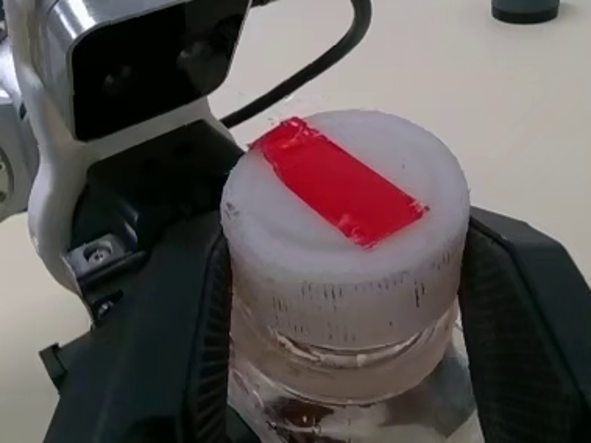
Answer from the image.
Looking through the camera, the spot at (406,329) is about 9.5 cm away.
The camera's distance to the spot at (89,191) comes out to 16.0 cm.
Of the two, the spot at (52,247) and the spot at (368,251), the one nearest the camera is the spot at (368,251).
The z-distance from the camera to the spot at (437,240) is 8.4 cm.
